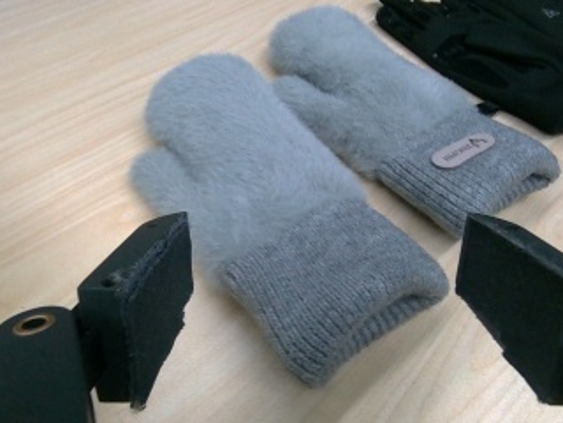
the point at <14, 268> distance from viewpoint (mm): 203
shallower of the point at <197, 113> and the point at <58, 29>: point at <197, 113>
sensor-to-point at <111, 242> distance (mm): 210
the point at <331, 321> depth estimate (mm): 144
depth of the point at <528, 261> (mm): 74
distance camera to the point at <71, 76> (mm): 311
